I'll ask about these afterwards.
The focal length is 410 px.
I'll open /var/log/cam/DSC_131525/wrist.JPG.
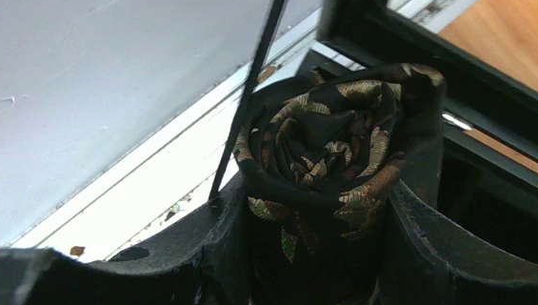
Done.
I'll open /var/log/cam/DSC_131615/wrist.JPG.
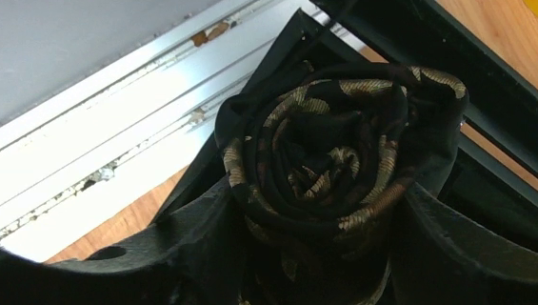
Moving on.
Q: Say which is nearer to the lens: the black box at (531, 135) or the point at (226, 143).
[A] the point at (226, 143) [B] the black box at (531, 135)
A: A
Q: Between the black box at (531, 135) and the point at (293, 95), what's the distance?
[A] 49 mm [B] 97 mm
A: B
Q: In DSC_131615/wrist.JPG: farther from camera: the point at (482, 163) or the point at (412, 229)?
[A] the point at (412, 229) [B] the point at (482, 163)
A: B
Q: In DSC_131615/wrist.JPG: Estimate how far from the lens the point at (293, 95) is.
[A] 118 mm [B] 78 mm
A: A
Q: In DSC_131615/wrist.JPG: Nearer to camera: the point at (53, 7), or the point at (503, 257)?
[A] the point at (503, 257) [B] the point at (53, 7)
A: A
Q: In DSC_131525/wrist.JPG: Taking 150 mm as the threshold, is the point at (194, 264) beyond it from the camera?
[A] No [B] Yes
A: A
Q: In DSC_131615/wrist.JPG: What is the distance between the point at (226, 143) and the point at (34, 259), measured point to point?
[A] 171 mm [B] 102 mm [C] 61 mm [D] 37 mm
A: A
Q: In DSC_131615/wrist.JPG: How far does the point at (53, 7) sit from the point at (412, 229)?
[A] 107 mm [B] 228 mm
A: B
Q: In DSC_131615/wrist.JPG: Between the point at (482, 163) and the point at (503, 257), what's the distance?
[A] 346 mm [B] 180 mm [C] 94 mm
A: C
